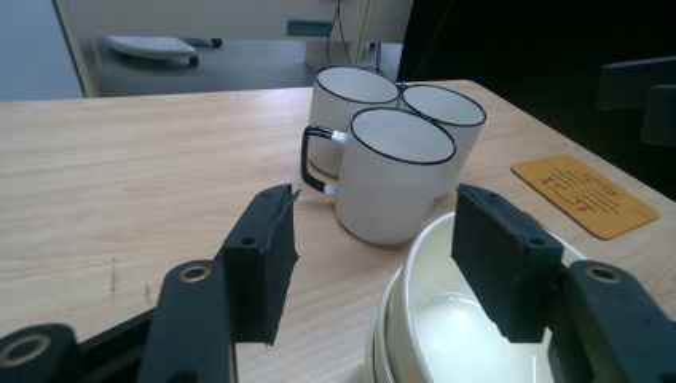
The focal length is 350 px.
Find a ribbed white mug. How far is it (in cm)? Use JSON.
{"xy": [400, 147], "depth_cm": 32.8}
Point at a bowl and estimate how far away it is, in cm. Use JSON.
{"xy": [447, 343], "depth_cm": 19.0}
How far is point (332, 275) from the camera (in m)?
0.28
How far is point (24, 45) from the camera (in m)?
1.12
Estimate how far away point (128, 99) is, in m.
0.43
